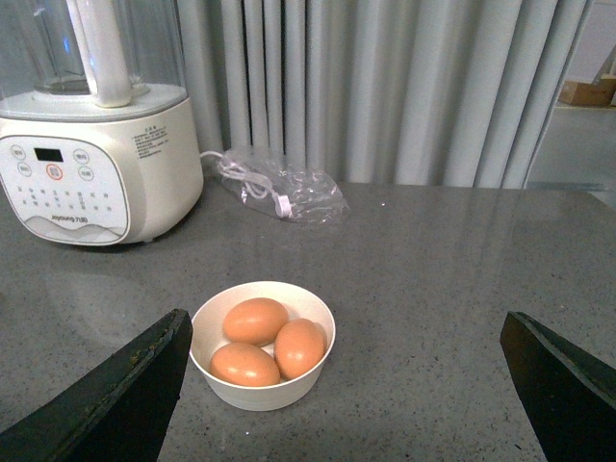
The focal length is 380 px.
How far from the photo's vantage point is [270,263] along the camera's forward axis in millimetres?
478

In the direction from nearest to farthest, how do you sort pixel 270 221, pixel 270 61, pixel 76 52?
pixel 76 52, pixel 270 221, pixel 270 61

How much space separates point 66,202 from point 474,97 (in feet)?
2.03

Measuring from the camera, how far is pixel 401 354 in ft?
1.15

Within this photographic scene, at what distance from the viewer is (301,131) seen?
67.0 cm

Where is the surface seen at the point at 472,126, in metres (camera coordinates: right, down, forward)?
(0.283, -0.189, 0.659)

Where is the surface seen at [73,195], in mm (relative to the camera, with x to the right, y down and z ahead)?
(-265, -45, 429)

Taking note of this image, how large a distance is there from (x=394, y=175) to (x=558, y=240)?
0.30 meters

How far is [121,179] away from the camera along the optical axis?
42.0 cm

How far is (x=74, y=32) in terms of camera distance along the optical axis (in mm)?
390

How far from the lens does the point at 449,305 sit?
16.18 inches

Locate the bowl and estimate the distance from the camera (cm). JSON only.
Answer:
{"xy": [259, 393], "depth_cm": 27.1}

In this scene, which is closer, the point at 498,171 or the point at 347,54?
the point at 347,54

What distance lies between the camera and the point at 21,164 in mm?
412

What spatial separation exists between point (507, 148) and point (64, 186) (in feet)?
2.21

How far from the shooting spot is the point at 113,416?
0.228 feet

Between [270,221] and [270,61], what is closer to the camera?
[270,221]

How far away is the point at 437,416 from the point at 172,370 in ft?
0.88
